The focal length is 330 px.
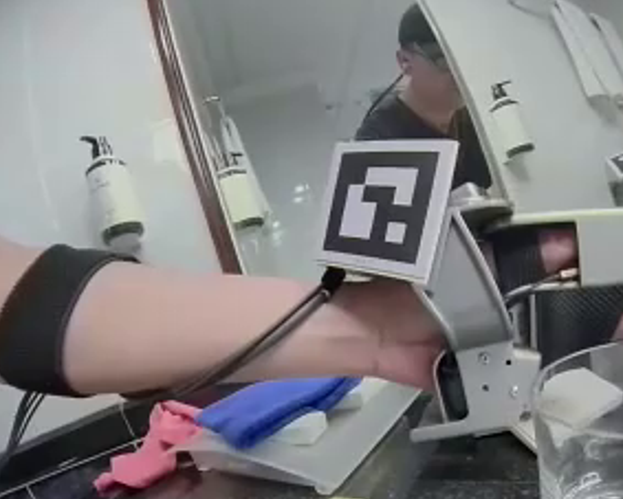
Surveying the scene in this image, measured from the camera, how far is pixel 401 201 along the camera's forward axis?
0.154m

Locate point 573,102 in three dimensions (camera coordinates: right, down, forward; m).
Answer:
(0.730, -0.489, 0.850)

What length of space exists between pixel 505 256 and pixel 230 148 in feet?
2.169

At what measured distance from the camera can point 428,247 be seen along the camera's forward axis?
0.142 m

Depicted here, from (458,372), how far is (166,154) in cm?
53.9

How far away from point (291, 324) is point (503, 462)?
17.3 cm

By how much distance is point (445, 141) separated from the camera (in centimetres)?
14.7

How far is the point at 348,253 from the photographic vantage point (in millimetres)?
166

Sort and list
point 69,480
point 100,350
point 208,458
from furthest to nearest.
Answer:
point 69,480, point 208,458, point 100,350

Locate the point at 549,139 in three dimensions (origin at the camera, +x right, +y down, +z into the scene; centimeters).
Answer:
(58.6, -32.1, 77.6)

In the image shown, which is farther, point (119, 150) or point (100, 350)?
point (119, 150)

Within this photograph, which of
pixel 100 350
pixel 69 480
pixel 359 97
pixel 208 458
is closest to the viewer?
pixel 100 350

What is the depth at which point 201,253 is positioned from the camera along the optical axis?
51.9 cm

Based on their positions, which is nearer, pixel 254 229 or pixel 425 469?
pixel 425 469

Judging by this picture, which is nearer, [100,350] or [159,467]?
[100,350]

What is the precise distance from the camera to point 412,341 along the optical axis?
0.571ft

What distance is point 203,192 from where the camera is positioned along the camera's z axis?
1.748 ft

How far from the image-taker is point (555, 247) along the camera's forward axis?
5.29 inches

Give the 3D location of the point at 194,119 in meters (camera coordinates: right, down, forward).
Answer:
(-0.183, -0.215, 0.547)

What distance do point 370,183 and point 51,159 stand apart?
58.0 centimetres

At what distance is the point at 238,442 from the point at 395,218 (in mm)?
196

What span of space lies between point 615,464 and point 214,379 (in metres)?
0.190

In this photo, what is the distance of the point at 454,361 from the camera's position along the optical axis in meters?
0.159
